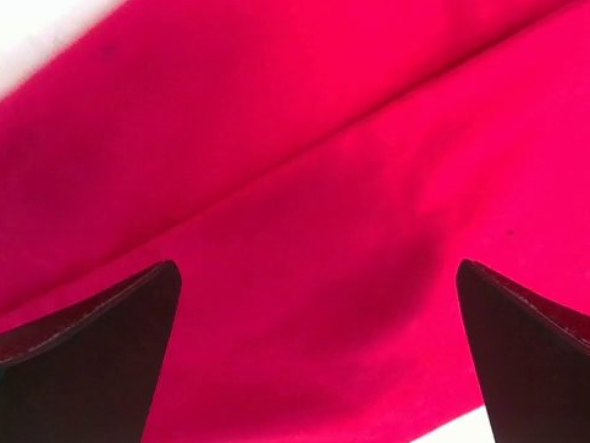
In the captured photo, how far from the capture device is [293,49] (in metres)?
0.152

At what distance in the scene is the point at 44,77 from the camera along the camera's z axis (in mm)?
153

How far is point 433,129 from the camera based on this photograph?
0.518 ft

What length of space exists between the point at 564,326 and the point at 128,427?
0.325 feet

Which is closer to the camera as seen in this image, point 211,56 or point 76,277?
point 211,56

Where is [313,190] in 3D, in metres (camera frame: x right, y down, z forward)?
(0.006, -0.010, 0.165)

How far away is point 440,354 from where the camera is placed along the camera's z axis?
7.17 inches

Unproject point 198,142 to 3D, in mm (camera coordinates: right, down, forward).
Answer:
(-32, -26, 161)

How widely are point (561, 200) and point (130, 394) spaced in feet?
0.497

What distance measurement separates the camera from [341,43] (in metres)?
0.151

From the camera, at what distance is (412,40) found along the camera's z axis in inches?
5.95

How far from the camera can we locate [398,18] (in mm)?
149

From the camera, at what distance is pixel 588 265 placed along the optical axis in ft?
0.571

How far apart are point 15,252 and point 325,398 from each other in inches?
4.90

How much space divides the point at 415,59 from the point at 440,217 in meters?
0.054

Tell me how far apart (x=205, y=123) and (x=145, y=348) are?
0.240ft

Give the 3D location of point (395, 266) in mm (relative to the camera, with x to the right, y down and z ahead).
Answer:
(36, 16, 171)

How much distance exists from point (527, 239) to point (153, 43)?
14.4 cm

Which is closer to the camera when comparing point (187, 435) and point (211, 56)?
point (211, 56)

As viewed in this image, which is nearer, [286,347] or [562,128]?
[562,128]

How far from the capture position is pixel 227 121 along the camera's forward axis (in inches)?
6.25
